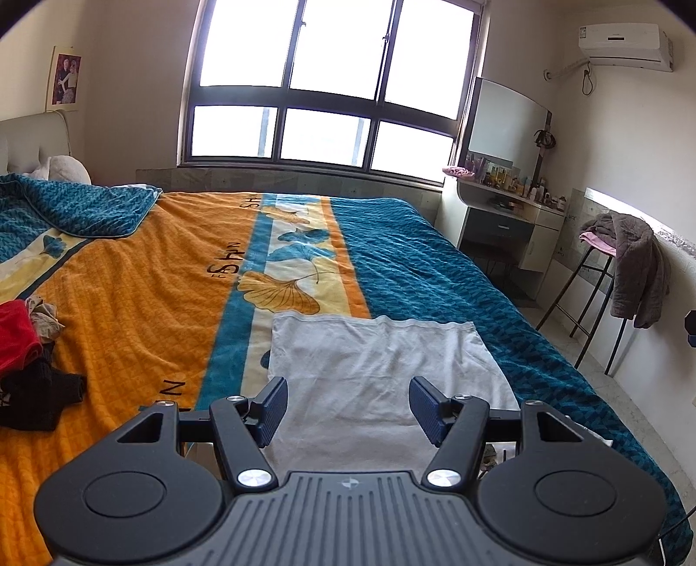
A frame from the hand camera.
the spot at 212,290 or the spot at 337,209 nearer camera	The spot at 212,290.
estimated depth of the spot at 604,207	5.3 ft.
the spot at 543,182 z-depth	7.1 ft.
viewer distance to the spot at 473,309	2.6 ft.
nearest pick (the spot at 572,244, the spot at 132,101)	The spot at 132,101.
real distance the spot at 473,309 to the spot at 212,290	2.1 ft.
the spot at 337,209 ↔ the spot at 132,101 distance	5.6 ft.
